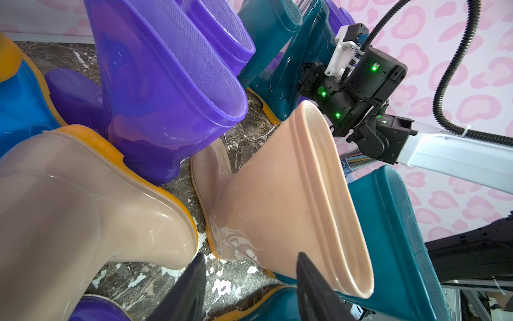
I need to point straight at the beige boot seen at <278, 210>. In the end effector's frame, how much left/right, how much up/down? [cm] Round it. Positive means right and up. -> (3, -4)
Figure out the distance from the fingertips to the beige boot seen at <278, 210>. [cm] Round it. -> 9
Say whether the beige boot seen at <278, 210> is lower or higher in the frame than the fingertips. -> higher
